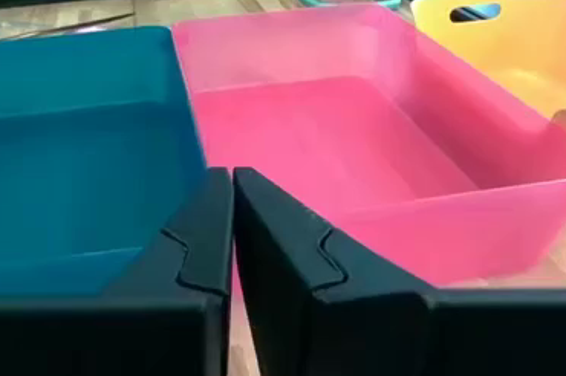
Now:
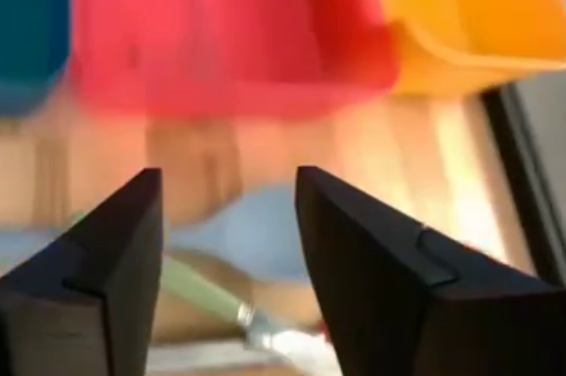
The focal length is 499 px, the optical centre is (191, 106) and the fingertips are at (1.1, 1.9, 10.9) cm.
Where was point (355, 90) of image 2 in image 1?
[551, 184]
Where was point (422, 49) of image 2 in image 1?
out of view
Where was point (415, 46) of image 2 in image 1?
out of view
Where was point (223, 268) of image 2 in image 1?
out of view
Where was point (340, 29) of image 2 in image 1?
[491, 157]
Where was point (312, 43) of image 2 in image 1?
[465, 179]
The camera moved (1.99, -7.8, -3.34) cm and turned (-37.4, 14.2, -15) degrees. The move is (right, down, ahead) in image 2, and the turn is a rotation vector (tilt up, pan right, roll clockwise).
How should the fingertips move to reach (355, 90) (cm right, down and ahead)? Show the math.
In image 1: (551, 184)
Lens distortion: small
With the camera's turn undone = (551, 184) rotated by (37.4, -14.2, 15) degrees = (415, -74)
Disparity in y = -74 − 90 = -164 px
Pixels from centre = -74 − 106 = -180 px
Depth = (focal length × move down − pixels from centre × move ahead) / disparity = (499 × (-7.8) − (-180) × (-3.34)) / (-164) = (-3892.2 − 601.2) / (-164) = -4493.4 / (-164) = 27.4 cm
Right of the camera = (x − centre x) × depth / focal length = (355 − 191) × 27.4 / 499 = 9.0 cm
Down from the camera = (y − centre y) × depth / focal length = (90 − 106) × 27.4 / 499 = -0.9 cm
Offset = (right, down, depth) − fingertips = (9.0, -0.9, 27.4) − (1.1, 1.9, 10.9) = (7.9, -2.8, 16.5) cm
Between the fingers? no
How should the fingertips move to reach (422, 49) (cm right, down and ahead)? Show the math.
In image 1: out of view, so can't triangulate
Depth by eye ≈ 28.5 cm
Right of the camera = (x − centre x) × depth / focal length = (422 − 191) × 28.5 / 499 = 13.2 cm
Down from the camera = (y − centre y) × depth / focal length = (49 − 106) × 28.5 / 499 = -3.3 cm
Offset = (right, down, depth) − fingertips = (13.2, -3.3, 28.5) − (1.1, 1.9, 10.9) = (12.1, -5.2, 17.6) cm
Between the fingers? no
